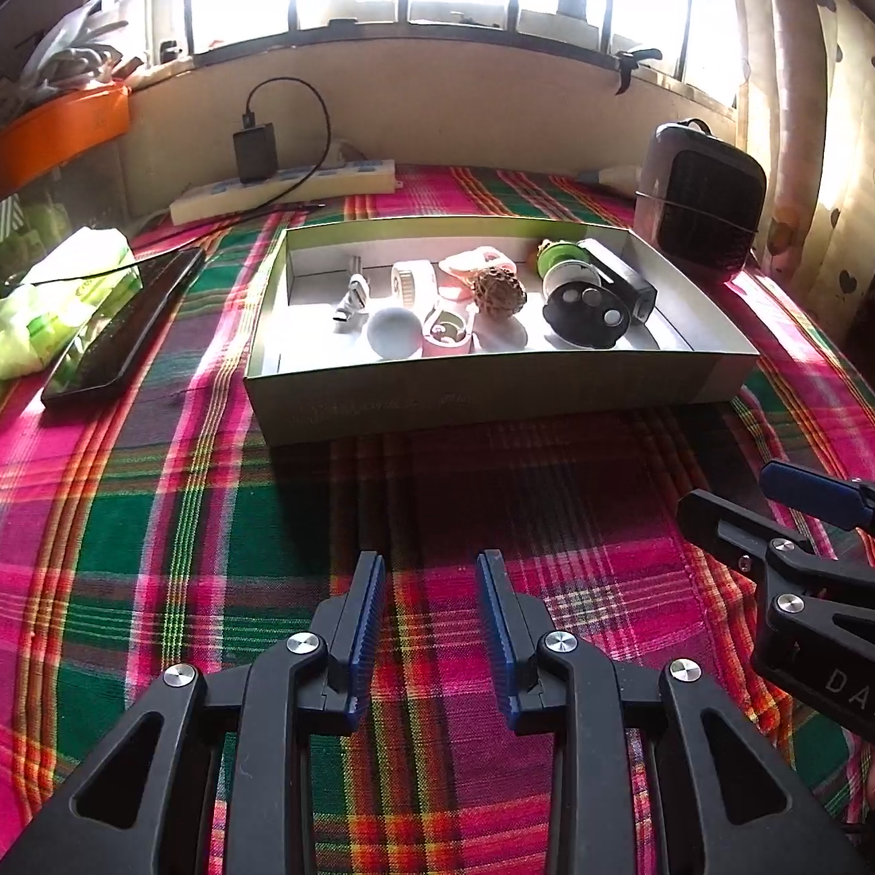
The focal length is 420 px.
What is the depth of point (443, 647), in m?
0.115
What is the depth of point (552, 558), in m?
0.134
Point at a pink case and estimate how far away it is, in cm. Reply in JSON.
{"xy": [445, 330], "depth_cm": 18.8}
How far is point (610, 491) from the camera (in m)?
0.151
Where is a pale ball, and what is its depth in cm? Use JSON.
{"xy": [394, 330], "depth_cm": 17.5}
